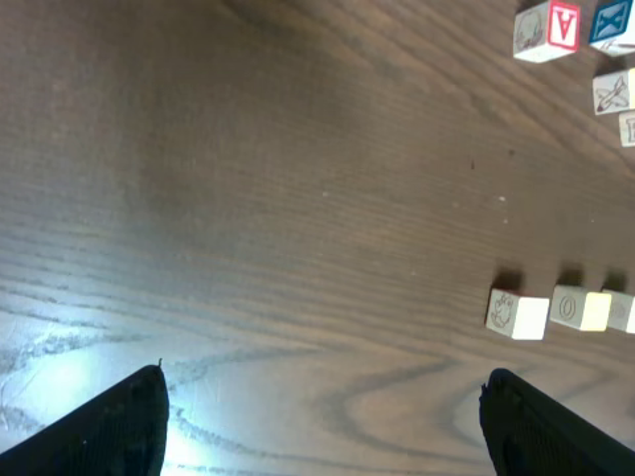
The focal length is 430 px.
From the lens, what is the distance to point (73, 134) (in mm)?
214

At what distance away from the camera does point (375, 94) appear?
0.272 m

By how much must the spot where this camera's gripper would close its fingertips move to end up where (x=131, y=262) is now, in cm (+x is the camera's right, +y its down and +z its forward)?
(-10.0, -2.1, 13.5)

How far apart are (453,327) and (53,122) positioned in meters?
0.281

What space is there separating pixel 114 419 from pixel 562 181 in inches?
14.39

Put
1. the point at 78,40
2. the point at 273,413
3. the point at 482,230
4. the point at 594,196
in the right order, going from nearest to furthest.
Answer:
the point at 78,40
the point at 273,413
the point at 482,230
the point at 594,196

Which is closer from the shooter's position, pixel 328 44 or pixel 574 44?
pixel 328 44

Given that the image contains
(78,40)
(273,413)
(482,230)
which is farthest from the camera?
(482,230)

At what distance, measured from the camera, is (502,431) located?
0.279 feet

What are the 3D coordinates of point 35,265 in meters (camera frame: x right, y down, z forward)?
(-0.140, 0.014, 0.214)

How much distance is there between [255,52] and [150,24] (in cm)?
5.6

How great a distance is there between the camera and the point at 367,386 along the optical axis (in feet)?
0.967

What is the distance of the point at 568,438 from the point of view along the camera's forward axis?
64 millimetres

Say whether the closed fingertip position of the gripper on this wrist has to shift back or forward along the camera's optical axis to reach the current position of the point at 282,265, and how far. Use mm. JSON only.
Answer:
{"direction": "forward", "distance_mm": 167}

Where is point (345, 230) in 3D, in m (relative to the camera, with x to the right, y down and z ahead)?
(0.018, -0.005, 0.275)

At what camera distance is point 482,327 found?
1.074ft

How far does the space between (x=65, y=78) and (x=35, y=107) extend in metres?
0.020

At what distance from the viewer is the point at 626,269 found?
1.264 ft

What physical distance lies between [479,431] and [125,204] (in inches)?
12.19

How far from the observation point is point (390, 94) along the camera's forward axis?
0.276 metres

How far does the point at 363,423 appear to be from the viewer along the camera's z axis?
0.976 feet

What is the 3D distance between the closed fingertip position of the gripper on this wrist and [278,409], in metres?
0.194

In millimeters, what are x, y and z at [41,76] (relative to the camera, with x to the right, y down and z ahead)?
(-132, -77, 206)

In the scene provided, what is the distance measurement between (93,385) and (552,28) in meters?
0.357

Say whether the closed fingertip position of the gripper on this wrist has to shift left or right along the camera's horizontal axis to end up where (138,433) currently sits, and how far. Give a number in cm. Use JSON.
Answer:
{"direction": "left", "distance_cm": 3.5}

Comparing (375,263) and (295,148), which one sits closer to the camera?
(295,148)

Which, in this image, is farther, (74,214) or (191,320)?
(191,320)
